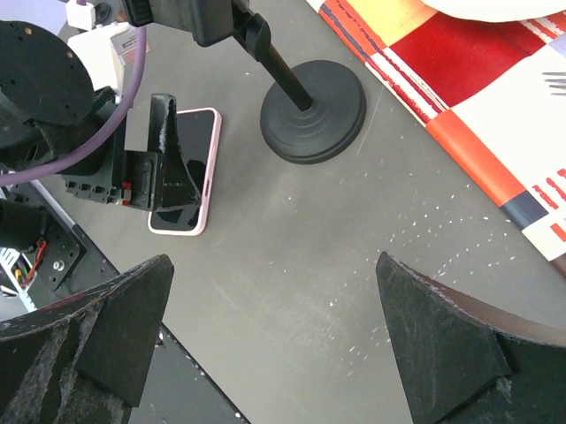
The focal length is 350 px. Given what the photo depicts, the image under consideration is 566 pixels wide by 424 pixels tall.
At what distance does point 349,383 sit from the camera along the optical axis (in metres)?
0.293

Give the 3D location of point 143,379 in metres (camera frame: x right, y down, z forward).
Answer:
(-0.048, 0.057, 0.119)

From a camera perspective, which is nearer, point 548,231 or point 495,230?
point 548,231

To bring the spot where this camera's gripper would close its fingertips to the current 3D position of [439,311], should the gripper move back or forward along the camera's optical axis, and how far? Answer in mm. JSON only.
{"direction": "back", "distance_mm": 56}

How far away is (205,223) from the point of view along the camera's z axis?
1.264 ft

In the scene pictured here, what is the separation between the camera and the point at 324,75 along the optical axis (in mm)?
350

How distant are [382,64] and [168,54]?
11.73 inches

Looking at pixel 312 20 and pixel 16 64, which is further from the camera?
pixel 312 20

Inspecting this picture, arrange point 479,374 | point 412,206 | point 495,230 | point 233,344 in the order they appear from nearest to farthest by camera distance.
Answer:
point 479,374 < point 495,230 < point 412,206 < point 233,344

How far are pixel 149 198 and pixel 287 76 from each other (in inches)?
6.22

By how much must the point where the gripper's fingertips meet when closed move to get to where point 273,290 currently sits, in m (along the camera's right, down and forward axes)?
(-0.005, 0.053, 0.189)

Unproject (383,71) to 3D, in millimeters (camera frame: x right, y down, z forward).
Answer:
(96, -137, 331)

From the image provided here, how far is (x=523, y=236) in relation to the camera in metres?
0.269

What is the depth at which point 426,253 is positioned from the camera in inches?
11.53

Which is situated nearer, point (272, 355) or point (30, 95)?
point (30, 95)

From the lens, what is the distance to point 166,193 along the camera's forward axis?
1.038 feet

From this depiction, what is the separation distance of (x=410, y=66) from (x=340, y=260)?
0.637ft

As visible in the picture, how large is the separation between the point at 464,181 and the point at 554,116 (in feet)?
0.275

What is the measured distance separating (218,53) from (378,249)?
0.314 meters

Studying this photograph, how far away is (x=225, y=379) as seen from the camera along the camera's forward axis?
336 mm

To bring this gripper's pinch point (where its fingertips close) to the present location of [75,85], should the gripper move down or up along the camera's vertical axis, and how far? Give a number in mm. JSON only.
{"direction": "up", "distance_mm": 96}

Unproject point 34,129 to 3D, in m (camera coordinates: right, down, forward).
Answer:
(-0.137, -0.047, 0.189)

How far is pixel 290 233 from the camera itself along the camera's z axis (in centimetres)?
34.4

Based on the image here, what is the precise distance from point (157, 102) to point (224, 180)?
0.394 feet

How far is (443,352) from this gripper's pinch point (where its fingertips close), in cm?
7.6

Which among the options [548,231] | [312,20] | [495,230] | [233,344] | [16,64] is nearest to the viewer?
[16,64]

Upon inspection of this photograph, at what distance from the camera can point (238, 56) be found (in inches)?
16.60
